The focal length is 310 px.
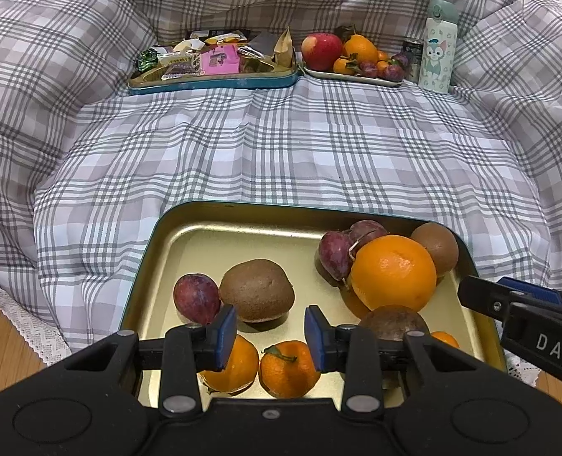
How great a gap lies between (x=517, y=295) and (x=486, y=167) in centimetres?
33.6

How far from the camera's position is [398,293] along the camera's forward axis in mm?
223

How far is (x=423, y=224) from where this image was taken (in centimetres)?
28.9

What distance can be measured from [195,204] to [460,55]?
582 mm

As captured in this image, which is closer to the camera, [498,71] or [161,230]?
[161,230]

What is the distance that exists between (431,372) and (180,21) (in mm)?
717

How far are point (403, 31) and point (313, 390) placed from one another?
0.669 meters

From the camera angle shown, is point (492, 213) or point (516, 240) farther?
point (492, 213)

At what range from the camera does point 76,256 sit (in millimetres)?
291

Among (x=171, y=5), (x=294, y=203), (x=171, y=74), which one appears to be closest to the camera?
(x=294, y=203)

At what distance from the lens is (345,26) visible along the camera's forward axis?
536mm

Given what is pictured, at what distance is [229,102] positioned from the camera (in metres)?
0.454

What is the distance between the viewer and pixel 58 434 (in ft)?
0.127

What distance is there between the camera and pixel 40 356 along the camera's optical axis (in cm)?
36.8

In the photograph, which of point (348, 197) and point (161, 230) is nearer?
point (161, 230)

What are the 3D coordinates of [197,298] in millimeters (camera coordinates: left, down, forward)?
(64, 54, 228)

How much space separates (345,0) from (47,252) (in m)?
0.661

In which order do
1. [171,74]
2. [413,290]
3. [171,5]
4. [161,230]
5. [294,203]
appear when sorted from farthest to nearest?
[171,5]
[171,74]
[294,203]
[161,230]
[413,290]

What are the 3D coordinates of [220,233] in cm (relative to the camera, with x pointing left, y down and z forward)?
(6.1, 0.5, 31.0)

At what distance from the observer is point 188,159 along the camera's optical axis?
1.145 ft

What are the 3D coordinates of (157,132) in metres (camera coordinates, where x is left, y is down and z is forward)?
(0.172, -0.136, 0.400)

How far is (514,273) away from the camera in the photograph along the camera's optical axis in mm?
279

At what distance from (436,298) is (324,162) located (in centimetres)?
19.8
